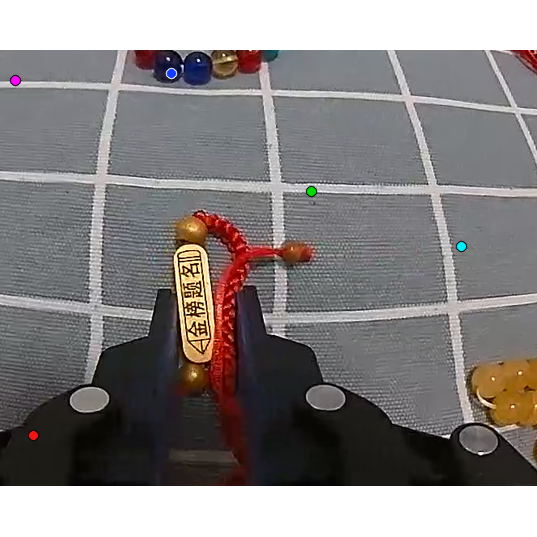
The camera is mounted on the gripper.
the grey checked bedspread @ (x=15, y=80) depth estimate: 143 mm
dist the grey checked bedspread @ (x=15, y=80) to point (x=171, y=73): 55 mm
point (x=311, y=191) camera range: 142 mm
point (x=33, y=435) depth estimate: 68 mm
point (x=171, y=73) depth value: 150 mm
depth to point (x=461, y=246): 144 mm
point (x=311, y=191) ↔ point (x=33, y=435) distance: 101 mm
